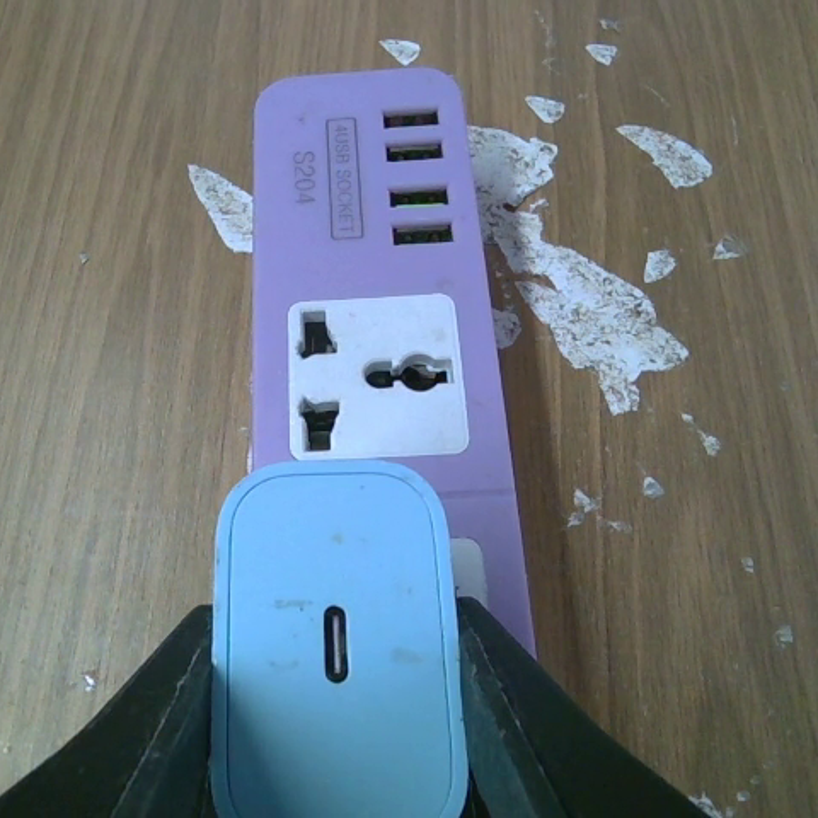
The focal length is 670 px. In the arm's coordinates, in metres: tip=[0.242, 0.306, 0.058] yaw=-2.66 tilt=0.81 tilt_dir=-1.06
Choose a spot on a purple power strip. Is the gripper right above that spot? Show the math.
Purple power strip: pixel (343, 140)
Where the gripper would land: (336, 640)
Offset right in the picture: about 0.002 m
Offset up in the picture: about 0.106 m
Picture right, in the arm's axes = (cos(yaw), sin(yaw)) = (cos(-2.66), sin(-2.66)) = (-0.886, -0.463)
Picture up, in the arm's axes = (-sin(yaw), cos(yaw)) = (0.463, -0.886)
Move = offset right * picture right + offset up * picture up = 0.002 * (-0.886, -0.463) + 0.106 * (0.463, -0.886) = (0.047, -0.095) m
New position = tip + move = (0.242, 0.306) + (0.047, -0.095) = (0.289, 0.211) m
Length of the move = sqrt(0.047^2 + (-0.095)^2) = 0.106 m
Lined up (within 0.02 m)? 0.106 >= 0.02, so no
